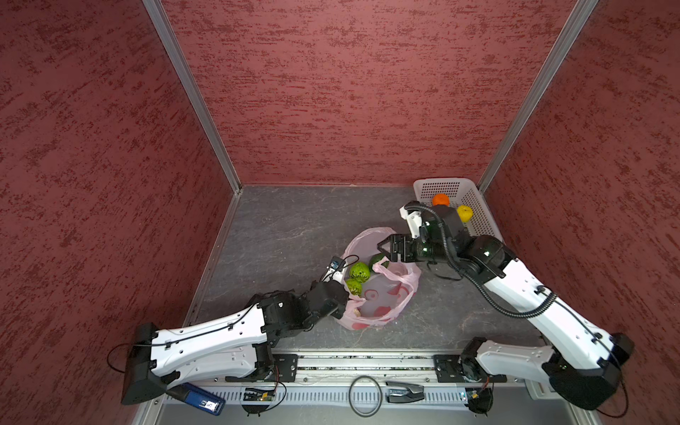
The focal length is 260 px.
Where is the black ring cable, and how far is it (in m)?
(366, 375), 0.747 m
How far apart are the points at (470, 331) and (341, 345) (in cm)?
41.8
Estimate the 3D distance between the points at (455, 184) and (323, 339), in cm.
83.1
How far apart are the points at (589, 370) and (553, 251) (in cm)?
56.0
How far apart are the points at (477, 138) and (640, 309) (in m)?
0.73
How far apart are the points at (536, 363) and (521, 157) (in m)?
0.79
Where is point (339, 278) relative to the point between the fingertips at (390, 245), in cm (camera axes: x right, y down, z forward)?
-13.8, 7.7, -5.5
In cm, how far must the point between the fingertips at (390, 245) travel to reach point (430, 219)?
20.9
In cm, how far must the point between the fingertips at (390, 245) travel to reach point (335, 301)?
24.3
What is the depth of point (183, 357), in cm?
43.3
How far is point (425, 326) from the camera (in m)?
0.84
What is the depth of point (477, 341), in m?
0.68
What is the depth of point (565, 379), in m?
0.43
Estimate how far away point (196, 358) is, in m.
0.45
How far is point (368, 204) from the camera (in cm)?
117.7
